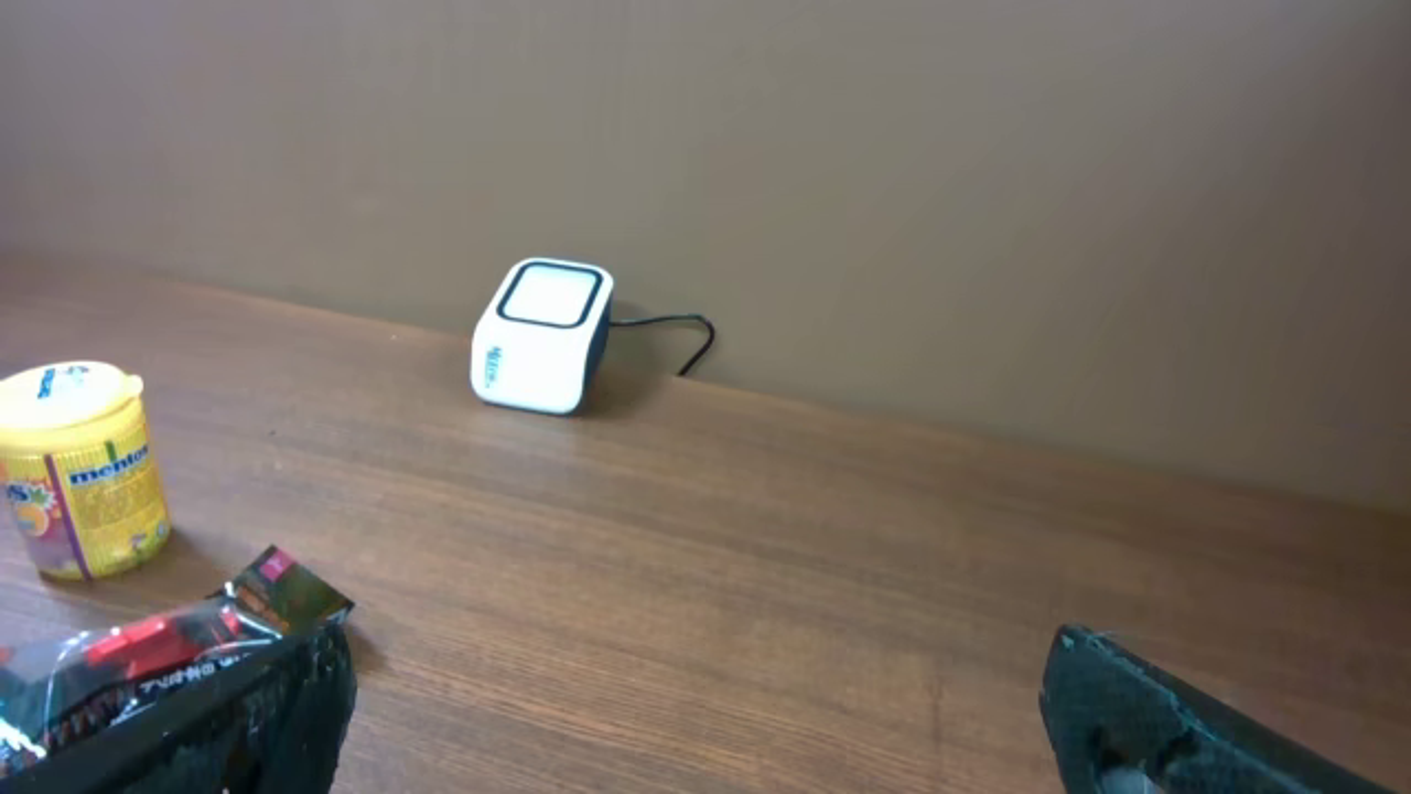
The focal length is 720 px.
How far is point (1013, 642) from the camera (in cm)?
38.4
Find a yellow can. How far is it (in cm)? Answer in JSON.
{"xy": [80, 477], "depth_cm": 31.9}
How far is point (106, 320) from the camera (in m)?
0.614
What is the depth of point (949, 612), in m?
0.401
